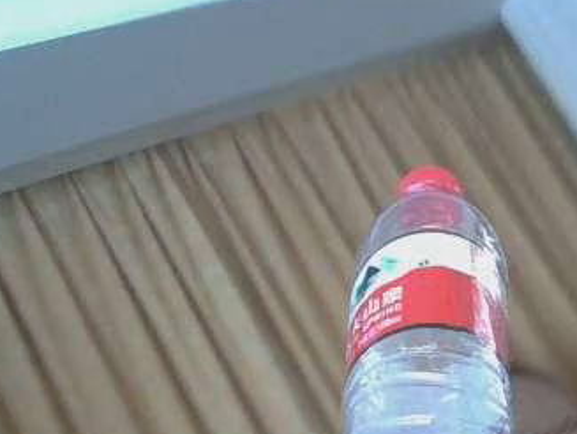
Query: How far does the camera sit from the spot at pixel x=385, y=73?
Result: Approximately 10.0 feet.
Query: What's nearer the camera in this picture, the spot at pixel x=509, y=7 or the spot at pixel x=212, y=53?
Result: The spot at pixel x=212, y=53.
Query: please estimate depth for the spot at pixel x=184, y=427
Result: Approximately 7.3 feet.
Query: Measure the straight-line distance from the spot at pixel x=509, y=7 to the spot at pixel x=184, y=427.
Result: Approximately 6.5 feet.
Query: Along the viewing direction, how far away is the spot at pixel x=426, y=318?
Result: Approximately 0.7 feet.
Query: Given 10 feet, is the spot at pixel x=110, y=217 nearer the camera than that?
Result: Yes.
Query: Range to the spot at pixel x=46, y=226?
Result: Approximately 8.1 feet.
